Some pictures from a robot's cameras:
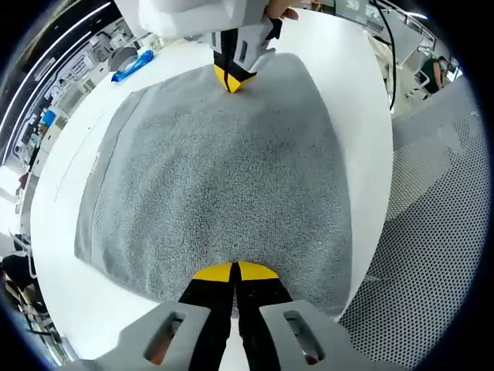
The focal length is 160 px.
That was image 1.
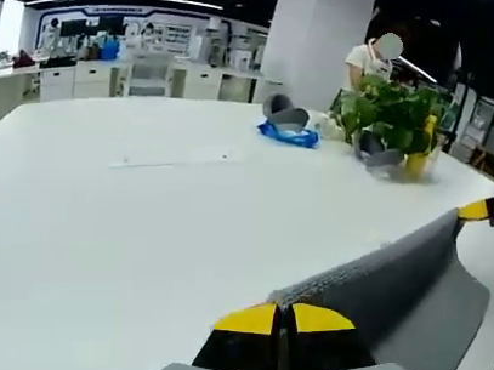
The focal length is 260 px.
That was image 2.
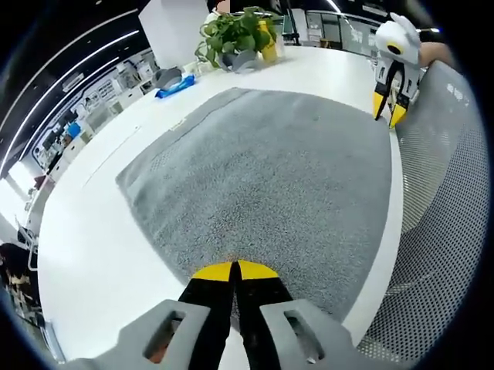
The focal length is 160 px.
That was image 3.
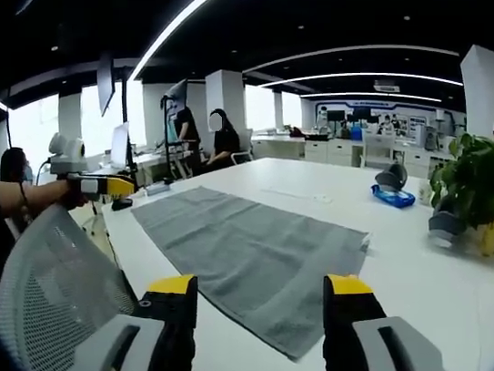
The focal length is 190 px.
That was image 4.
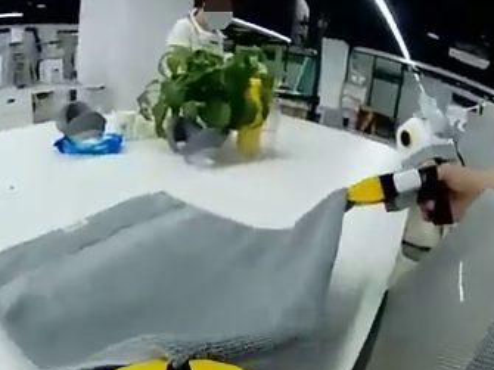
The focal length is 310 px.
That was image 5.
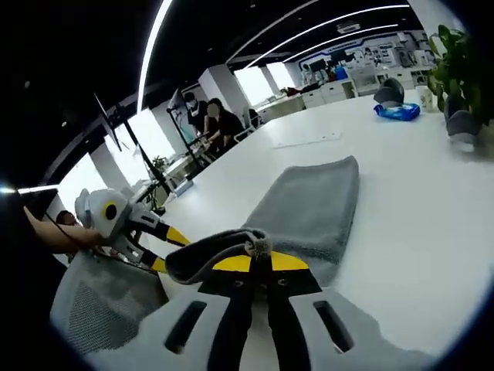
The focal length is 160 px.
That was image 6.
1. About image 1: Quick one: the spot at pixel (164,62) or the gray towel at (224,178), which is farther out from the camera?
the spot at pixel (164,62)
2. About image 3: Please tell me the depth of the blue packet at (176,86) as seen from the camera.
approx. 50.9cm
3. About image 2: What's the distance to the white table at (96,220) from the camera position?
approx. 29.0cm
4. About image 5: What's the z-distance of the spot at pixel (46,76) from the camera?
approx. 289.6cm
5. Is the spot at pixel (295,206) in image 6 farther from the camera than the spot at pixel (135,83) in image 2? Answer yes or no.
no
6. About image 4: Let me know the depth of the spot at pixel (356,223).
approx. 43.2cm
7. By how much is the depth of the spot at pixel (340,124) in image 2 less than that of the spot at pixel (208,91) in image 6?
345.3cm
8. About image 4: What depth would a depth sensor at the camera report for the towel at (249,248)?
approx. 38.3cm
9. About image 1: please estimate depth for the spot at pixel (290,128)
approx. 15.5cm
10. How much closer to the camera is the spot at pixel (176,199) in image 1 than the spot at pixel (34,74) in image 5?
271.2cm
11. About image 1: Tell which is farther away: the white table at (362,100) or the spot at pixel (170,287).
the white table at (362,100)
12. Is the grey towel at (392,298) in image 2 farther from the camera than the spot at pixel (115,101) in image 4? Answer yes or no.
no
